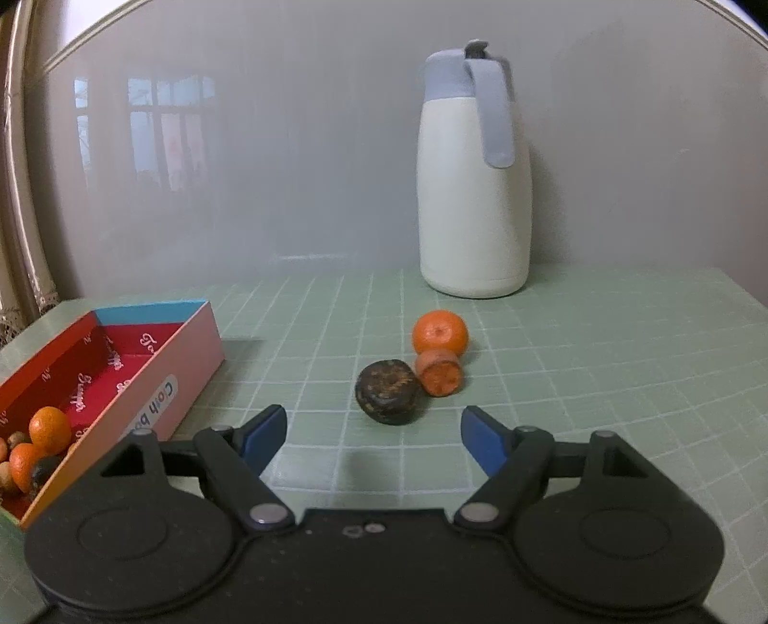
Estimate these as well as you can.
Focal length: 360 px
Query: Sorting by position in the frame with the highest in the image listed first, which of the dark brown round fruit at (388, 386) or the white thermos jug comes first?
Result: The white thermos jug.
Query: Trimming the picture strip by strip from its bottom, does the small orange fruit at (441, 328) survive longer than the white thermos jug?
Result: No.
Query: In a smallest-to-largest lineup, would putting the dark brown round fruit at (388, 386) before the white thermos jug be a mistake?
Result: No.
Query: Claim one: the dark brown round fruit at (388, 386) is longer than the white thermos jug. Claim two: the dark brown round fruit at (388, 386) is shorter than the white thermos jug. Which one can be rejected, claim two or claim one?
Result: Claim one.
